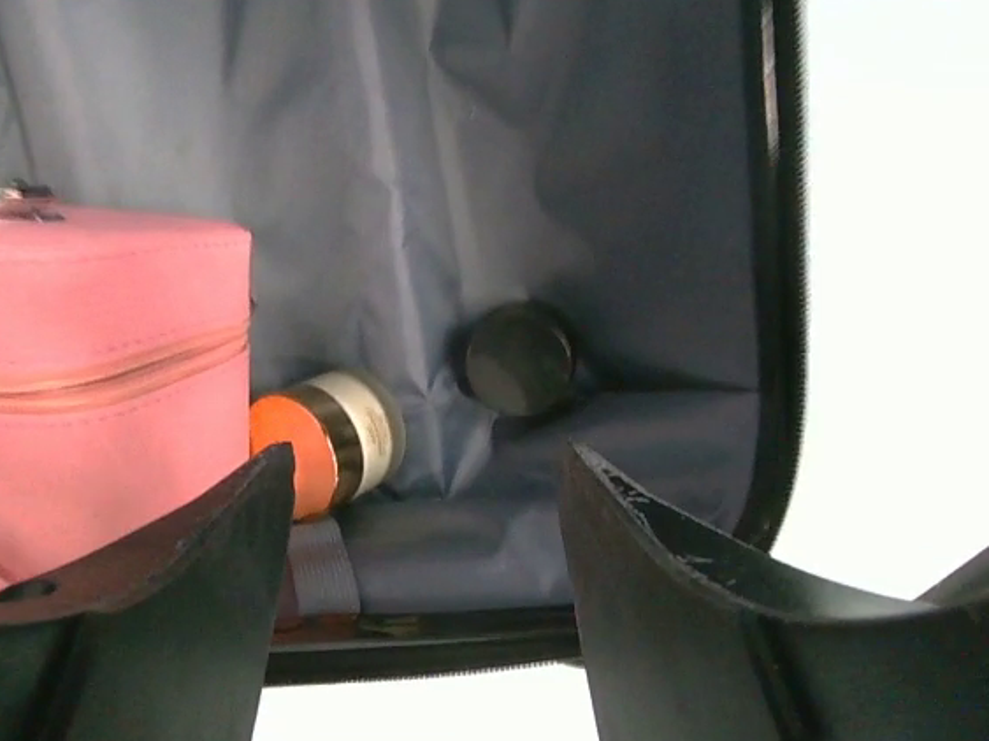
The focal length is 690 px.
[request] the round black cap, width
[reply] The round black cap measures 5 centimetres across.
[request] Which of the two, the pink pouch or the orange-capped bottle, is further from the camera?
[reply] Comparing the pink pouch with the orange-capped bottle, the object at greater depth is the orange-capped bottle.
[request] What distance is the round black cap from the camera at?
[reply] The distance between the lens and the round black cap is 29 centimetres.
